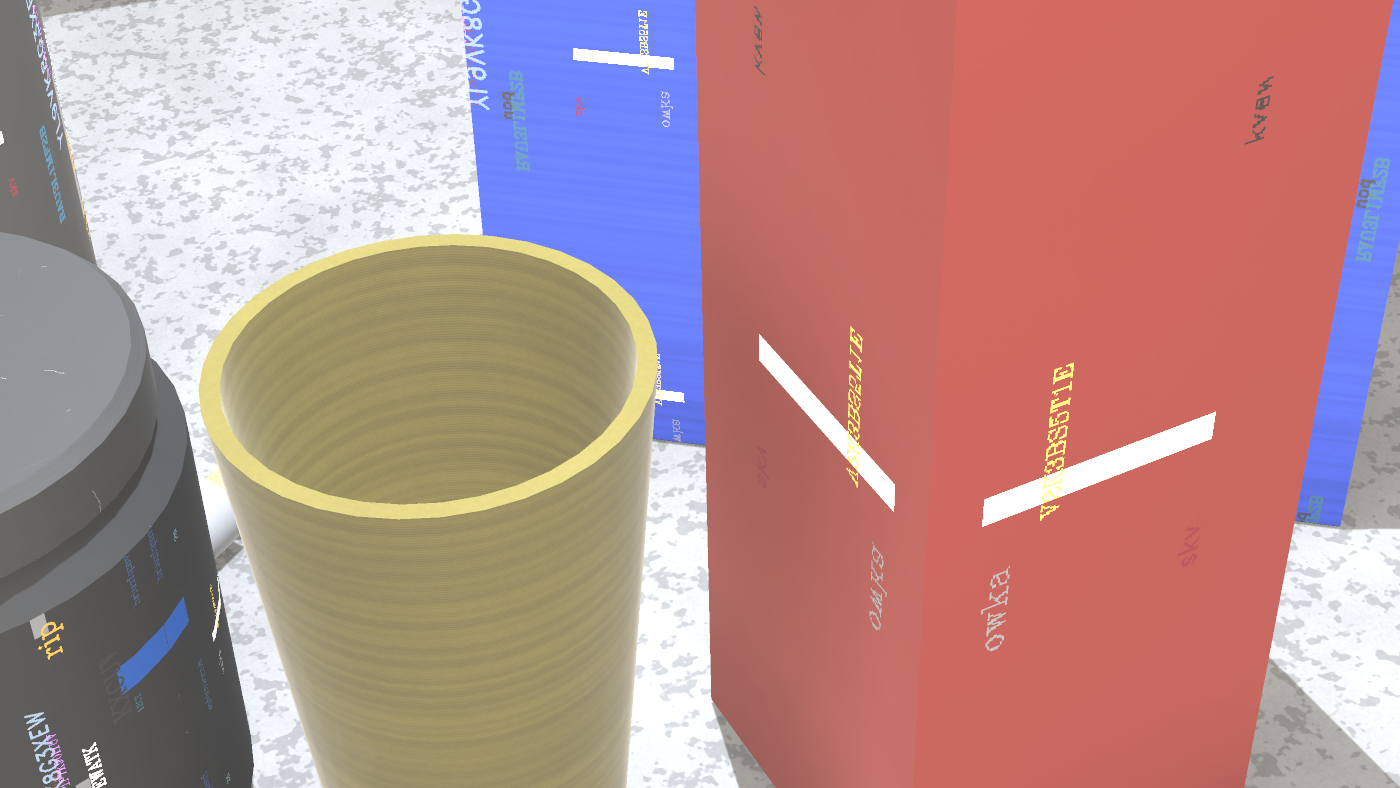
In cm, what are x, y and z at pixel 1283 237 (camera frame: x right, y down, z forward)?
(8.3, -2.2, 33.2)

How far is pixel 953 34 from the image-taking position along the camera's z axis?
0.281 meters

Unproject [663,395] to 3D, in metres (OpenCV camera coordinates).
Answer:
(-0.008, 0.000, 0.492)

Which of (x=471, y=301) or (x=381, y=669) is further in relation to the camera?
(x=471, y=301)

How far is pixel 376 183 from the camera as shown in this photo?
1.901 feet

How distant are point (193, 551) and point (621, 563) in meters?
0.076

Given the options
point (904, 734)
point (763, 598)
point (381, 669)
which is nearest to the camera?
point (381, 669)

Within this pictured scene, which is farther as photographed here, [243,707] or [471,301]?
[243,707]

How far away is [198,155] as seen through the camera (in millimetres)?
591

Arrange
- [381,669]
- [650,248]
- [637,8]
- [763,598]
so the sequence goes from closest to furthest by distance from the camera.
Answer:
[381,669] < [763,598] < [637,8] < [650,248]

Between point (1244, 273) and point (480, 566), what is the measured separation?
11.6cm

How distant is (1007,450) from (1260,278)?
0.146ft

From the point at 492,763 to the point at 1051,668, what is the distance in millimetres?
88

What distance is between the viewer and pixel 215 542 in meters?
0.466

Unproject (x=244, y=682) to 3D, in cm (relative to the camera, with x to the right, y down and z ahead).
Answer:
(-8.7, 5.5, 44.7)

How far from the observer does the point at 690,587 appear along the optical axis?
46.5 cm

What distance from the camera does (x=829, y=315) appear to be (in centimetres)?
33.8

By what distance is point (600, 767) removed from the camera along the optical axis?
0.373 meters

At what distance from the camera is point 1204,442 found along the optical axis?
350mm

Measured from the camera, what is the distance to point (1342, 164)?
329 millimetres

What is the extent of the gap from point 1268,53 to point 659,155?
0.167m

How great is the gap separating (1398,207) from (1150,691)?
0.353 ft
